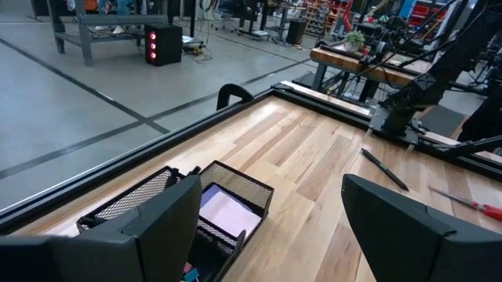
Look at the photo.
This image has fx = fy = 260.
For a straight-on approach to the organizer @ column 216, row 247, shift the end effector 5.4 cm to the left and 16.7 cm down.
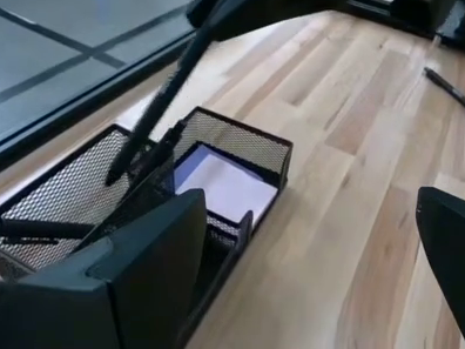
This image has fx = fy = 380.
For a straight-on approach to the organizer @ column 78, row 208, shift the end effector 14.2 cm to the left and 6.9 cm down.
